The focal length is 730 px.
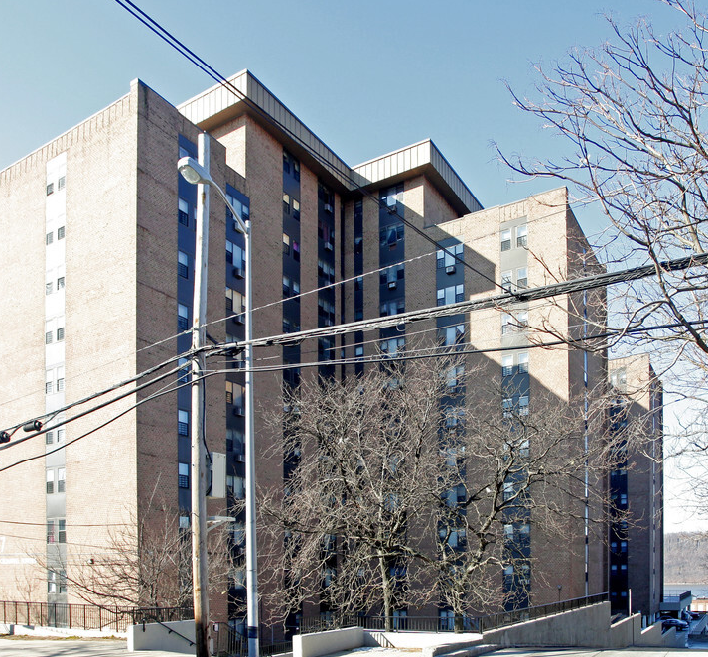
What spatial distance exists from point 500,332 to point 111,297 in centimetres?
2271

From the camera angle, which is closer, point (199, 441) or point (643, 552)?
point (199, 441)

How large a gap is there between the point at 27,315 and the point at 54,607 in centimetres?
1466

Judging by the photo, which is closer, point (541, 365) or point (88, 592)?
point (88, 592)

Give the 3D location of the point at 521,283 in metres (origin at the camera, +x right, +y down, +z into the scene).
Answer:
(10.50, -2.82, 46.47)

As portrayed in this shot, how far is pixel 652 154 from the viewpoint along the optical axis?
862 cm

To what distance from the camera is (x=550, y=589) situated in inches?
1602

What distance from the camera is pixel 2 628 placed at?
2991 cm

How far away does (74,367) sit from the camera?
34002 millimetres

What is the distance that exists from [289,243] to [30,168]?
51.2 feet

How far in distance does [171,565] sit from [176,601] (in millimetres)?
1385

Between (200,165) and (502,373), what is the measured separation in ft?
111

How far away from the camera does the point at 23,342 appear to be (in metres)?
36.4

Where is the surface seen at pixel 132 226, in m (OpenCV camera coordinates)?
(-10.16, -4.67, 33.18)

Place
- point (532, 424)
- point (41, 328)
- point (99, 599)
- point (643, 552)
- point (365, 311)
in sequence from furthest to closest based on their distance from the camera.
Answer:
point (643, 552)
point (365, 311)
point (41, 328)
point (99, 599)
point (532, 424)

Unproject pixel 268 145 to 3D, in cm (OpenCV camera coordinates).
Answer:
(-528, -1127, 4509)

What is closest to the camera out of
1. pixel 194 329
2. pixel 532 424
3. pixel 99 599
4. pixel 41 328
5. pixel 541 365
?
pixel 194 329

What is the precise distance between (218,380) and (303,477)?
13680 mm

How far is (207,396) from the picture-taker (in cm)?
3584

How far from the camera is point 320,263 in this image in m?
50.2

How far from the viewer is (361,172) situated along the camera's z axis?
5280 centimetres

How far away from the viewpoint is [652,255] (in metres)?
7.55

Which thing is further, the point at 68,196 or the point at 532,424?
the point at 68,196
